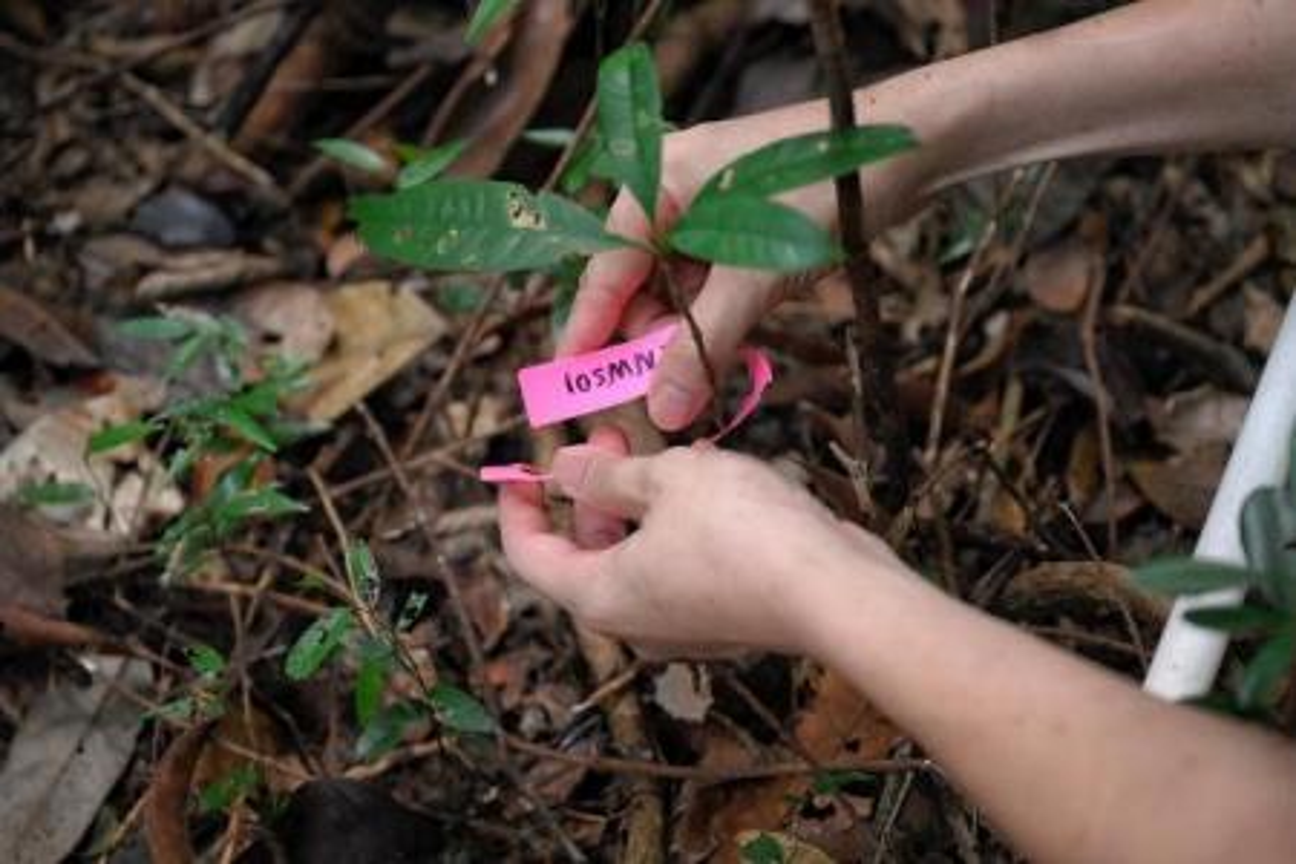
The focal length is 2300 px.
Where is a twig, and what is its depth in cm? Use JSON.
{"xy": [712, 776], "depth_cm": 84.8}
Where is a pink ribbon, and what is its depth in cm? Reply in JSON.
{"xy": [609, 390], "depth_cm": 77.2}
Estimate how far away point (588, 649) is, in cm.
93.6
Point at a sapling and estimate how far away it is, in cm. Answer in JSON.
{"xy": [640, 171], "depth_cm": 67.2}
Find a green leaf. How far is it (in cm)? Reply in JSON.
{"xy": [476, 226], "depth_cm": 70.6}
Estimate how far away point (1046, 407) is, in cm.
102.1
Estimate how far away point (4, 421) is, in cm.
102.6
